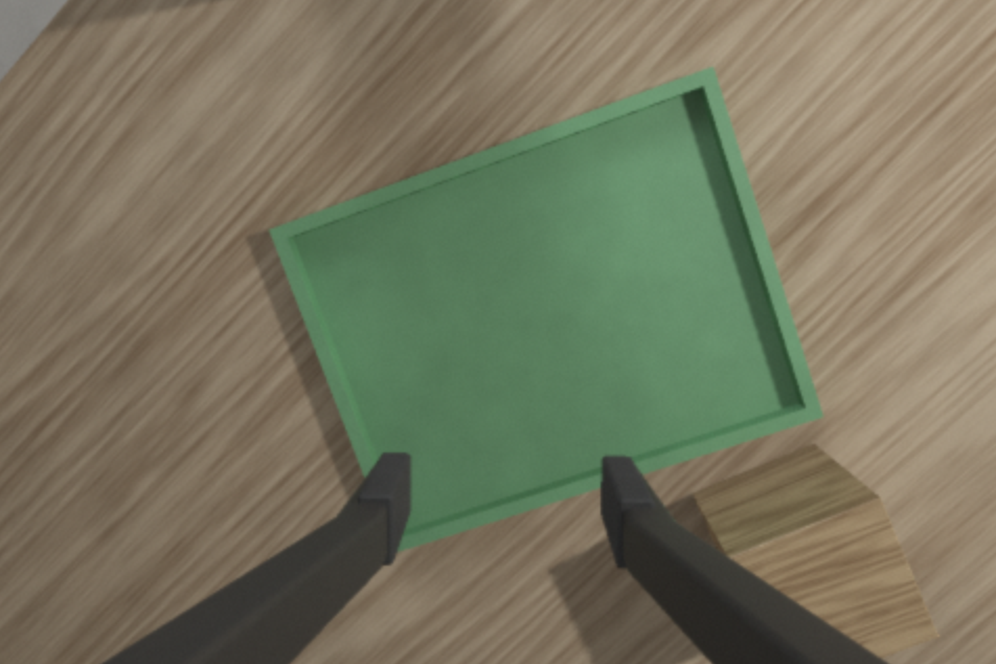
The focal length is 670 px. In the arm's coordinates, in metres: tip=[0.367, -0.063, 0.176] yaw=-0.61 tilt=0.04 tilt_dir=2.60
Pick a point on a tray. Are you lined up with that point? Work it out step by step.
Tray: pixel (553, 311)
Where the gripper would land: (522, 337)
Offset right in the picture ~ 0.014 m
Offset up in the picture ~ 0.012 m
Picture right, in the arm's axes = (cos(yaw), sin(yaw)) = (cos(-0.61), sin(-0.61)) = (0.820, -0.573)
Picture up, in the arm's axes = (-sin(yaw), cos(yaw)) = (0.573, 0.820)
Move = offset right * picture right + offset up * picture up = 0.014 * (0.820, -0.573) + 0.012 * (0.573, 0.820) = (0.018, 0.002) m
New position = tip + move = (0.367, -0.063) + (0.018, 0.002) = (0.385, -0.061) m
Distance to move = sqrt(0.018**2 + 0.002**2) = 0.018 m
Lined up (within 0.02 m)? 0.018 < 0.02, so yes
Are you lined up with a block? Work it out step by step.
Block: pixel (821, 547)
Where the gripper would land: (522, 337)
Offset right in the picture ~ 0.112 m
Offset up in the picture ~ -0.066 m
Picture right, in the arm's axes = (cos(yaw), sin(yaw)) = (cos(-0.61), sin(-0.61)) = (0.820, -0.573)
Picture up, in the arm's axes = (-sin(yaw), cos(yaw)) = (0.573, 0.820)
Move = offset right * picture right + offset up * picture up = 0.112 * (0.820, -0.573) + (-0.066) * (0.573, 0.820) = (0.054, -0.118) m
New position = tip + move = (0.367, -0.063) + (0.054, -0.118) = (0.421, -0.181) m
Distance to move = sqrt(0.054**2 + (-0.118)**2) = 0.130 m
Lined up (within 0.02 m)? 0.130 >= 0.02, so no
